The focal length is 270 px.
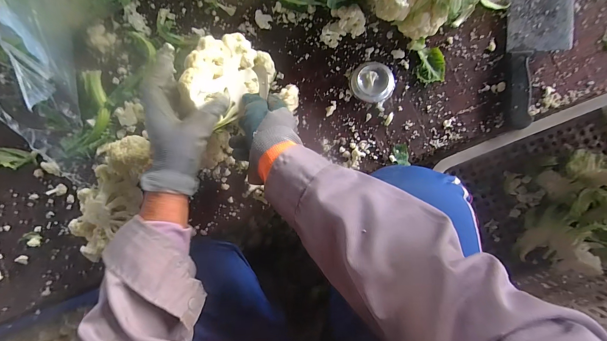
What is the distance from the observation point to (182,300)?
298 mm

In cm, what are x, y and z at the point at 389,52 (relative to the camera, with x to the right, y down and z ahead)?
(13.6, -18.6, 42.9)

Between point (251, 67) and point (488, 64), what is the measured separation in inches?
14.14

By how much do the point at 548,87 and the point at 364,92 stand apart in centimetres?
26.6

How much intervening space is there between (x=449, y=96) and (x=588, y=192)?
0.463 m

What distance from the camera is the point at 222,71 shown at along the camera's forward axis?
0.372 m

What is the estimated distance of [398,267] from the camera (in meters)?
0.243

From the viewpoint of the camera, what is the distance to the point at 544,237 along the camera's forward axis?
62.2cm

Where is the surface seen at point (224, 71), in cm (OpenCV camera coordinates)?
(-10.9, -13.6, 37.3)

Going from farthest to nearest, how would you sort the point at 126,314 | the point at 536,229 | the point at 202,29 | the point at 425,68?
1. the point at 536,229
2. the point at 202,29
3. the point at 425,68
4. the point at 126,314

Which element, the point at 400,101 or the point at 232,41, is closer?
the point at 232,41

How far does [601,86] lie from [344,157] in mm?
383

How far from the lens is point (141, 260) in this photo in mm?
295

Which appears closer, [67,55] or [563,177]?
[67,55]

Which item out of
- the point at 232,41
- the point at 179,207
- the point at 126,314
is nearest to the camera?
the point at 126,314

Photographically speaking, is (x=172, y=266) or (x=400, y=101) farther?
(x=400, y=101)

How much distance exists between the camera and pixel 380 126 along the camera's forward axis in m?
0.429

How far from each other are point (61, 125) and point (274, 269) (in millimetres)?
576

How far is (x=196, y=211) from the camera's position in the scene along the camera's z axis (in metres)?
0.469

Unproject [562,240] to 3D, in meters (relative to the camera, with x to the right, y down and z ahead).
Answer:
(0.557, 0.150, 0.588)

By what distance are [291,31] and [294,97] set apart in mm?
126

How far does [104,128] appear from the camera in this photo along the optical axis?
486 millimetres

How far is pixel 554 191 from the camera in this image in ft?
2.075
